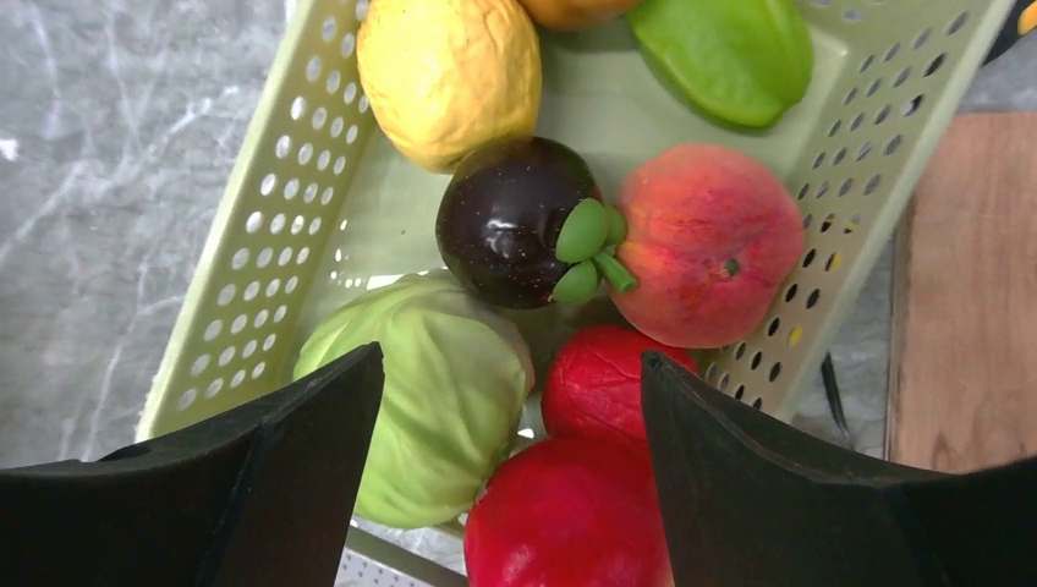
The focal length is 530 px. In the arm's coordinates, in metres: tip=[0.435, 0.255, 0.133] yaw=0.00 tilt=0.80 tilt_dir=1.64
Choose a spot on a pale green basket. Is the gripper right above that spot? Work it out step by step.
Pale green basket: pixel (322, 226)
Spot straight below the gripper: (524, 327)
Gap right in the picture ≈ -0.097 m
Gap up in the picture ≈ 0.042 m
Picture right, in the arm's axes = (cos(yaw), sin(yaw)) = (cos(0.00), sin(0.00)) = (1.000, 0.000)
Picture up, in the arm's axes = (-sin(yaw), cos(yaw)) = (0.000, 1.000)
Move = gap right × picture right + gap up × picture up = -0.097 × (1.000, 0.000) + 0.042 × (0.000, 1.000) = (-0.097, 0.042) m
New position = tip + move = (0.435, 0.255) + (-0.097, 0.042) = (0.338, 0.297) m
Length of the move = √((-0.097)² + 0.042²) = 0.106 m
Lined up (within 0.02 m)? 0.106 ≥ 0.02, so no
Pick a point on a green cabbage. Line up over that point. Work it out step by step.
Green cabbage: pixel (459, 366)
Spot straight below the gripper: (524, 327)
Gap right in the picture ≈ -0.020 m
Gap up in the picture ≈ -0.009 m
Picture right, in the arm's axes = (cos(yaw), sin(yaw)) = (cos(0.00), sin(0.00)) = (1.000, 0.000)
Picture up, in the arm's axes = (-sin(yaw), cos(yaw)) = (0.000, 1.000)
Move = gap right × picture right + gap up × picture up = -0.020 × (1.000, 0.000) + (-0.009) × (0.000, 1.000) = (-0.020, -0.009) m
New position = tip + move = (0.435, 0.255) + (-0.020, -0.009) = (0.415, 0.246) m
Length of the move = √((-0.020)² + (-0.009)²) = 0.022 m
Lined up already (within 0.02 m)? 0.022 ≥ 0.02, so no
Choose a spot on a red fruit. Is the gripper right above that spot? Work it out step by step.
Red fruit: pixel (563, 526)
Spot straight below the gripper: (524, 327)
Gap right in the picture ≈ 0.016 m
Gap up in the picture ≈ -0.054 m
Picture right, in the arm's axes = (cos(yaw), sin(yaw)) = (cos(0.00), sin(0.00)) = (1.000, 0.000)
Picture up, in the arm's axes = (-sin(yaw), cos(yaw)) = (0.000, 1.000)
Move = gap right × picture right + gap up × picture up = 0.016 × (1.000, 0.000) + (-0.054) × (0.000, 1.000) = (0.016, -0.054) m
New position = tip + move = (0.435, 0.255) + (0.016, -0.054) = (0.451, 0.201) m
Length of the move = √(0.016² + (-0.054)²) = 0.056 m
Lined up (within 0.02 m)? 0.056 ≥ 0.02, so no
